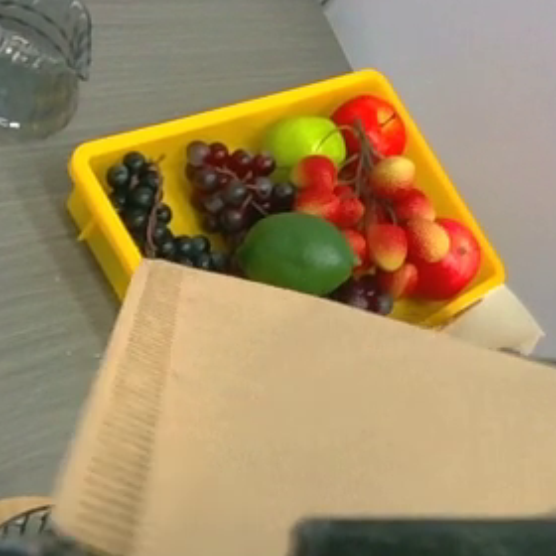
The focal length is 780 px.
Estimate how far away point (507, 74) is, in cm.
76.8
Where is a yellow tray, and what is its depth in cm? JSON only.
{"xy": [241, 124], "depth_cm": 66.2}
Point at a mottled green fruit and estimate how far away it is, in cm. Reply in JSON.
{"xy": [298, 253], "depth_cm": 57.0}
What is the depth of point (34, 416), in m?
0.526
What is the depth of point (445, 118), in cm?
83.3
